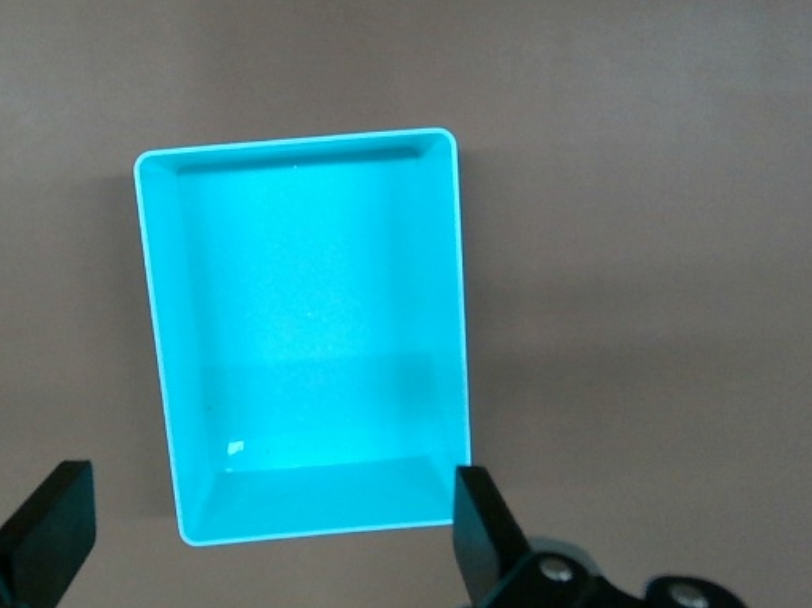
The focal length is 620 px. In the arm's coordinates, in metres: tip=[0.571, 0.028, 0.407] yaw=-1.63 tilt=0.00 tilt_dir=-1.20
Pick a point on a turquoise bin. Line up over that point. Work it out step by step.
Turquoise bin: at (304, 256)
Where the gripper would land: (302, 269)
Offset right in the image: about 0.002 m
Offset up in the image: about 0.012 m
Image right, in the arm's axes = (cos(yaw), sin(yaw)) = (cos(-1.63), sin(-1.63)) = (-0.059, -0.998)
Image up, in the arm's axes = (-sin(yaw), cos(yaw)) = (0.998, -0.059)
Move = offset right * image right + offset up * image up = 0.002 * (-0.059, -0.998) + 0.012 * (0.998, -0.059) = (0.012, -0.003) m
New position = tip + move = (0.571, 0.028) + (0.012, -0.003) = (0.583, 0.025) m
Length of the move = sqrt(0.012^2 + (-0.003)^2) = 0.012 m
Lined up to begin with (within 0.02 m)? 0.012 < 0.02, so yes
